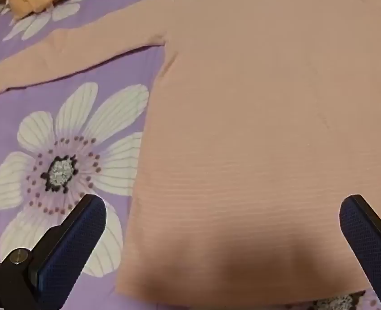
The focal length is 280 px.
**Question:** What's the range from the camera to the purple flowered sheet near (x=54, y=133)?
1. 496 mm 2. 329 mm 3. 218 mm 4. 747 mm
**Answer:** 2

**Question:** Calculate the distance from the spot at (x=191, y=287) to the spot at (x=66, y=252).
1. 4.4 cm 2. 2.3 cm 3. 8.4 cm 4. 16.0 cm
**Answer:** 4

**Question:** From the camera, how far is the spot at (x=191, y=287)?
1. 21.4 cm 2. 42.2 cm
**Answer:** 1

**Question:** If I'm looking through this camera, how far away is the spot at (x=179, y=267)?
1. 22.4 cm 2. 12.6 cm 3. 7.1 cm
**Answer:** 1

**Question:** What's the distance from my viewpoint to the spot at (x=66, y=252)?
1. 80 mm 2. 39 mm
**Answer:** 1

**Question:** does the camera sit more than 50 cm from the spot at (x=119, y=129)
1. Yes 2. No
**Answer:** 2

